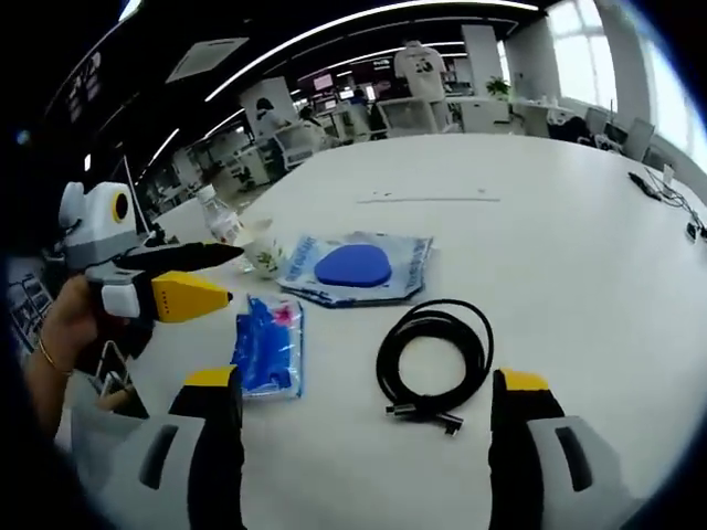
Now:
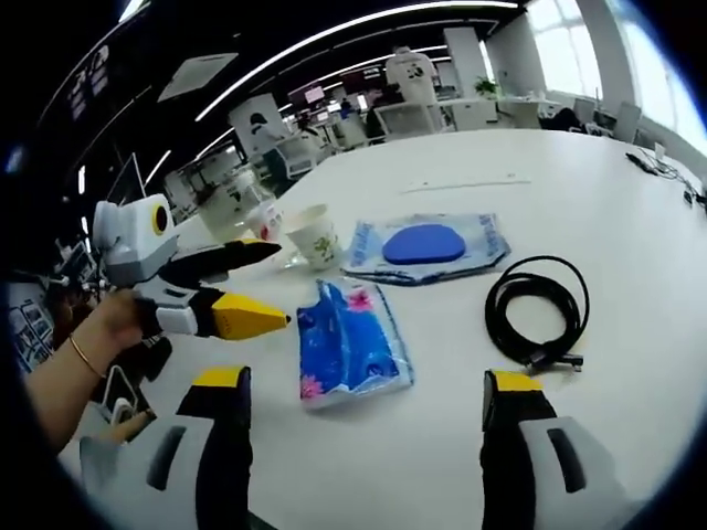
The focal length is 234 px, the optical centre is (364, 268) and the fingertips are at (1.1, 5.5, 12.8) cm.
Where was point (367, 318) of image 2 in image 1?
[282, 333]
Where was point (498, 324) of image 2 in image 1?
[388, 363]
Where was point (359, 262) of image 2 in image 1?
[293, 277]
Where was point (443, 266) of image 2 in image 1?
[361, 292]
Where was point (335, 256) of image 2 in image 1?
[278, 268]
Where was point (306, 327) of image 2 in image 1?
[242, 332]
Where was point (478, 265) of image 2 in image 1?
[392, 297]
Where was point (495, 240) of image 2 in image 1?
[416, 272]
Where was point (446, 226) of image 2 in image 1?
[380, 249]
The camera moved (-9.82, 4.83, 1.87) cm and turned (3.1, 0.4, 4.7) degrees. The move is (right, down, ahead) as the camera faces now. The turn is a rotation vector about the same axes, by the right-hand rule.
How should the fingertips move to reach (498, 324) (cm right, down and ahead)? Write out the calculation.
In image 1: (388, 363)
Lens distortion: too large to triangulate
Estimated depth ≈ 18.7 cm
Right of the camera ≈ 12.5 cm
Down from the camera ≈ 5.1 cm
From the fingertips = (right, down, depth) - fingertips = (12.5, 5.1, 18.7) - (1.1, 5.5, 12.8) = (11.4, -0.4, 5.9) cm
Is that point where the fingertips would close? no
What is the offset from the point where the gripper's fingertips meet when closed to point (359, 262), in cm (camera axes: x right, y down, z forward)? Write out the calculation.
In image 1: (293, 277)
Lens distortion: small
Corrected for the turn = (293, 277) rotated by (-3.1, -0.4, -4.7) degrees = (292, 296)
Shift in x = 292 - 359 = -67 px
Pixels from centre = 292 - 364 = -72 px
Depth = (focal length · move right - pixels from centre · move ahead) / shift = (234 · (-9.82) - (-72) · 1.87) / (-67) = (-2297.88 - (-134.64)) / (-67) = -2163.24 / (-67) = 32.3 cm
Right of the camera = (x - centre x) · depth / focal length = (359 - 364) · 32.3 / 234 = -0.7 cm
Down from the camera = (y - centre y) · depth / focal length = (262 - 268) · 32.3 / 234 = -0.8 cm
From the fingertips = (right, down, depth) - fingertips = (-0.7, -0.8, 32.3) - (1.1, 5.5, 12.8) = (-1.8, -6.3, 19.5) cm
Is that point where the fingertips would close? no
